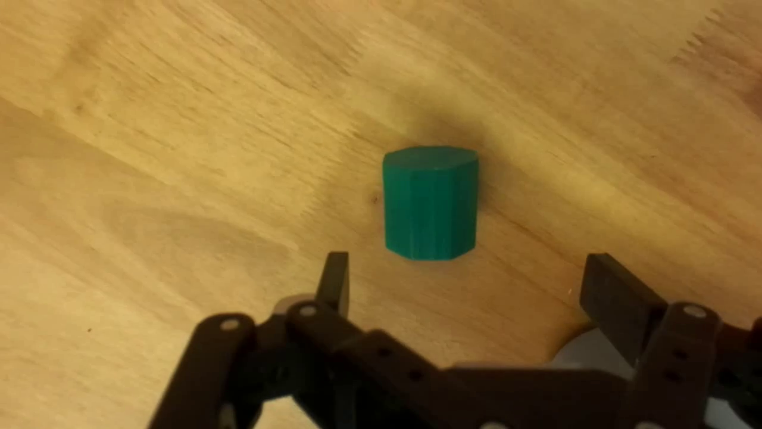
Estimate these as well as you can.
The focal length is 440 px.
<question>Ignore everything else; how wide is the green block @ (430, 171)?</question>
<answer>Approximately 3.6 cm</answer>
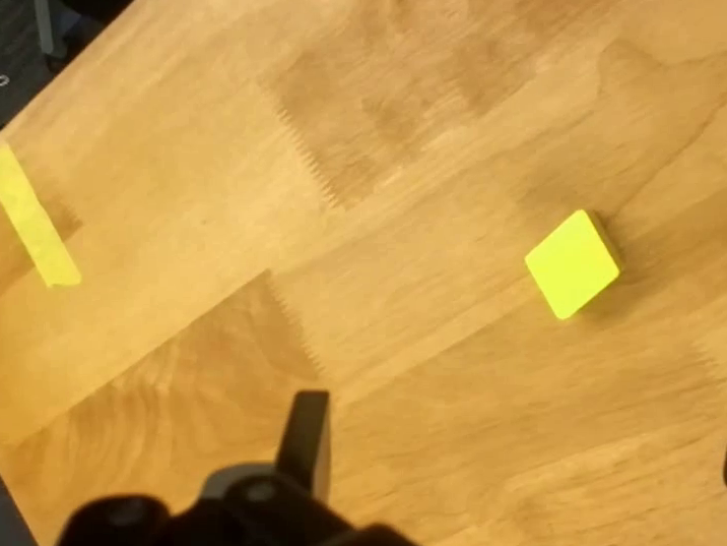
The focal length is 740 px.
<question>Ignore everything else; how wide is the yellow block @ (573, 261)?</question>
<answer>Approximately 3.0 cm</answer>
